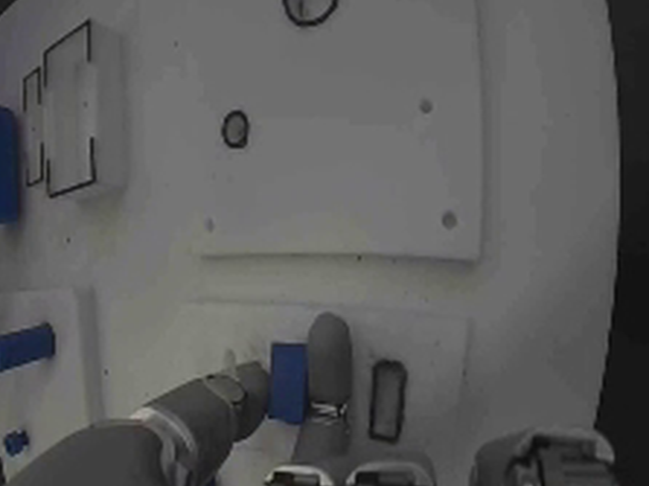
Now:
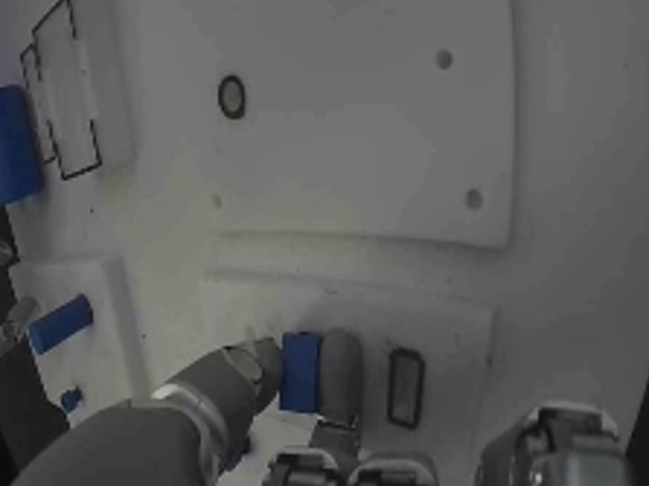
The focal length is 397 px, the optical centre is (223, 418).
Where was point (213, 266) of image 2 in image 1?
[194, 295]
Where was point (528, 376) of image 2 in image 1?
[498, 383]
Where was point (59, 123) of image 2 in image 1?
[54, 143]
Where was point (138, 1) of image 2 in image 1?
[152, 43]
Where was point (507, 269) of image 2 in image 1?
[477, 285]
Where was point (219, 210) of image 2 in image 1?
[210, 234]
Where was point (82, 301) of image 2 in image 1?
[46, 329]
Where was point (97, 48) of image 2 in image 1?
[107, 76]
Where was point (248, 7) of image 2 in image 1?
[260, 54]
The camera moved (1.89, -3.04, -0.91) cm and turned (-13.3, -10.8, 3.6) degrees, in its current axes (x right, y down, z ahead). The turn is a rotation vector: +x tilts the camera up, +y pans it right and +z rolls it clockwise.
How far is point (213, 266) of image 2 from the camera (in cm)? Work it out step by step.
In image 1: (194, 295)
Lens distortion: too large to triangulate
Depth by eye ~ 17.0 cm
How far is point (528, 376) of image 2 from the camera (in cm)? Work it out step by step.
In image 1: (498, 383)
Lens distortion: too large to triangulate
Depth by eye ~ 10.2 cm
